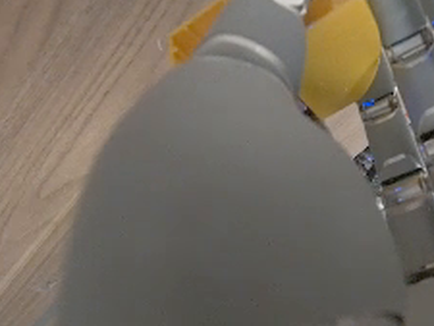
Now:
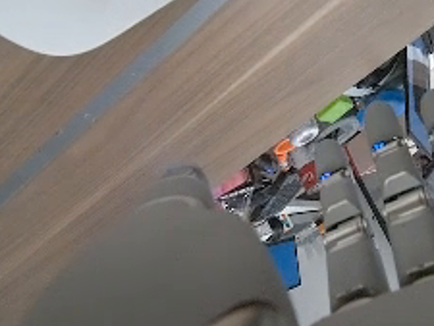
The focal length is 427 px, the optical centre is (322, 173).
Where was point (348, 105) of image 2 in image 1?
out of view
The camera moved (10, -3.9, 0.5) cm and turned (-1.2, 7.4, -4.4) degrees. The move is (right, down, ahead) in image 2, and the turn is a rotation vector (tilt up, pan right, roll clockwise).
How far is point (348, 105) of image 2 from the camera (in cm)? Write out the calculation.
In image 1: out of view, so can't triangulate
Depth ≈ 79.7 cm
